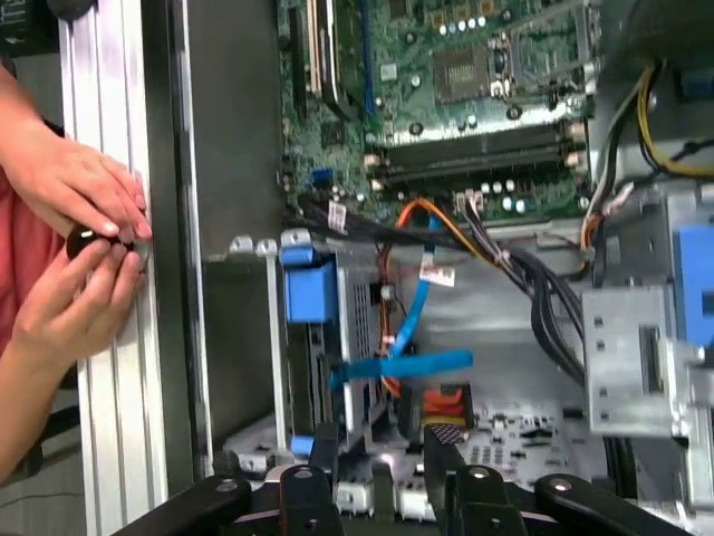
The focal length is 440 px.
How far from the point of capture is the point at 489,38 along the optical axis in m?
0.339

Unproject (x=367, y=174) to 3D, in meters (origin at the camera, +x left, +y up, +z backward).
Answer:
(-0.011, 0.078, -0.352)

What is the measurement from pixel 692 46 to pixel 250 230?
31.2 cm

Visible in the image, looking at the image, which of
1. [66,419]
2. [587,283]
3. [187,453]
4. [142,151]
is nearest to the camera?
[187,453]

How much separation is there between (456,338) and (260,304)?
6.41 inches

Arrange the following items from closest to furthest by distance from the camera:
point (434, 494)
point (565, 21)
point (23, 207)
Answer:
point (434, 494) → point (565, 21) → point (23, 207)

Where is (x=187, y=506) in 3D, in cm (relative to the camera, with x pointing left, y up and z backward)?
(3.7, -5.2, -9.7)

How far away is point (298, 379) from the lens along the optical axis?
9.62 inches

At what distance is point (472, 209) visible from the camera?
30.7 cm

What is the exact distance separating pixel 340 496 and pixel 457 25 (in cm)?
34.3

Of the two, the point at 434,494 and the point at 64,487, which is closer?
the point at 434,494

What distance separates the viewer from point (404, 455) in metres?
0.256

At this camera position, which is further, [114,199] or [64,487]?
[64,487]

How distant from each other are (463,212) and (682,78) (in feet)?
0.583

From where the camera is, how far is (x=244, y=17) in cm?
33.5

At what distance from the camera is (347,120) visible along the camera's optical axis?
0.347m

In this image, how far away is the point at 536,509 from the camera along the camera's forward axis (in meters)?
0.110

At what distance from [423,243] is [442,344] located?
0.106m

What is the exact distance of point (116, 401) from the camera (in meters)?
0.492

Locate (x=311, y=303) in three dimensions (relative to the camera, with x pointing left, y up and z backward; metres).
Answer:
(0.023, -0.016, -0.236)

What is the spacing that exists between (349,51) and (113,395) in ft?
1.424

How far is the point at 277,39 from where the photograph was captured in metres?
0.398

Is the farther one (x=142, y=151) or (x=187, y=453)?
(x=142, y=151)
